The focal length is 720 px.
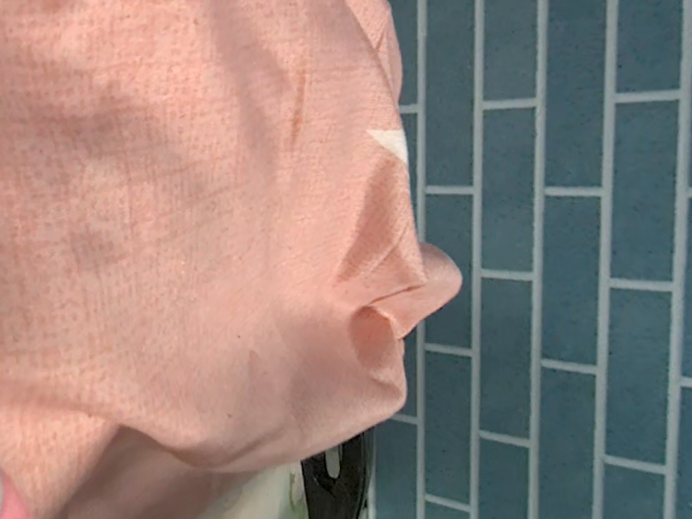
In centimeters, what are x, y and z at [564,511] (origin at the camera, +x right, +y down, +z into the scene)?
(15.2, 18.2, 70.3)

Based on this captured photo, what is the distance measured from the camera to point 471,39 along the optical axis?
64.7 cm

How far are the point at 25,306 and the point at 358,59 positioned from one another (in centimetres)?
16.3

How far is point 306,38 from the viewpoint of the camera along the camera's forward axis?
21.8 cm

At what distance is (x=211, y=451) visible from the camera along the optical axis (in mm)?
199

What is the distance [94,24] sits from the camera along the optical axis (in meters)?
0.125

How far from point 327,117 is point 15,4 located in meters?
0.140

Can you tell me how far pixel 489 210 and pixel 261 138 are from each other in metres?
0.483

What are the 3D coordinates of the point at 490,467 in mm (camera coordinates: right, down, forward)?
(104, 159, 713)

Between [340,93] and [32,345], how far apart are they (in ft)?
0.494

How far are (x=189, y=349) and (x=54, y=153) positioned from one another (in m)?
0.067

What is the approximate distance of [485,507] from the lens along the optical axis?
72.1 centimetres

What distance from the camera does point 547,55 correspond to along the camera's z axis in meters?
0.637

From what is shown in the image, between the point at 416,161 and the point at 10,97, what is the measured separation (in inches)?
22.75

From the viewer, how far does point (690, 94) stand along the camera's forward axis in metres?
0.620

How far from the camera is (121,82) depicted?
0.442ft

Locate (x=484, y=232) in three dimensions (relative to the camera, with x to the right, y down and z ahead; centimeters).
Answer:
(9.9, -2.3, 67.3)

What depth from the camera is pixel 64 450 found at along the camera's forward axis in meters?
0.136
